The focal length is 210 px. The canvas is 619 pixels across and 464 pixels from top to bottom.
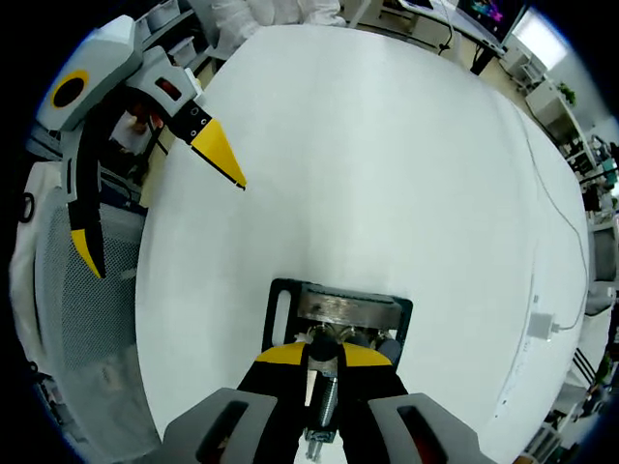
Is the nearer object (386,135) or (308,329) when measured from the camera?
(308,329)

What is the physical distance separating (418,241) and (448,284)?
0.063m

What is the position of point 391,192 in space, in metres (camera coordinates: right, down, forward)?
(0.075, -0.055, 0.200)

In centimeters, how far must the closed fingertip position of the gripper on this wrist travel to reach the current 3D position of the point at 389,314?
5.4

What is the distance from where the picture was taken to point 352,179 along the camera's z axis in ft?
0.655

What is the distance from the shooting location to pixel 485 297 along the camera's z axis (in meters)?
0.192

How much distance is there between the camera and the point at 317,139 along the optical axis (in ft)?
0.668

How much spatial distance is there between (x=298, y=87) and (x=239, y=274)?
0.805 feet

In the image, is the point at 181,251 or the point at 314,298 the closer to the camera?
the point at 314,298

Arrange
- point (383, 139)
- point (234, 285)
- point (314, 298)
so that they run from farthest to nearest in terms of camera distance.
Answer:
1. point (383, 139)
2. point (234, 285)
3. point (314, 298)

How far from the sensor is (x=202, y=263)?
186 mm

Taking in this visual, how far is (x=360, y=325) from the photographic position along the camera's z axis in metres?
0.141

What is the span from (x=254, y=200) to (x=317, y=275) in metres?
0.097

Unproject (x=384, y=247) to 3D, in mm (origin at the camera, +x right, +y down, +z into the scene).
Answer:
(64, 2, 194)

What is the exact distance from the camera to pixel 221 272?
0.186 m

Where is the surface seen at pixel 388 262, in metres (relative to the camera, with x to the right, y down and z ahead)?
(0.067, 0.016, 0.192)

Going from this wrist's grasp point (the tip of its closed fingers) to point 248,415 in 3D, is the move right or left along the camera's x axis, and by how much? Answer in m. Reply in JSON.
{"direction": "left", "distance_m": 0.025}

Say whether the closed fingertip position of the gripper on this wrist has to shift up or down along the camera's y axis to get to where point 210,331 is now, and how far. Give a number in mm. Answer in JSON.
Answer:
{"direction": "down", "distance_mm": 27}

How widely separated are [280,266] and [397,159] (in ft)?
0.562

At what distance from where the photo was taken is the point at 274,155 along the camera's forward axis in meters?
0.200

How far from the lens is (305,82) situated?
214 millimetres

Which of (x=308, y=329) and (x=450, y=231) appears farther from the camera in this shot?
(x=450, y=231)

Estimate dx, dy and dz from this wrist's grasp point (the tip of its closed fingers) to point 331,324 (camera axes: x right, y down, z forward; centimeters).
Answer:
(0.5, -0.5, 1.5)

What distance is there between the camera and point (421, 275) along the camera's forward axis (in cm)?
19.2

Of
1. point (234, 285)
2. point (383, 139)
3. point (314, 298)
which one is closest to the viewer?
point (314, 298)

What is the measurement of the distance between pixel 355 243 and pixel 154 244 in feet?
0.755

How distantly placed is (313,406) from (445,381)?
168 millimetres
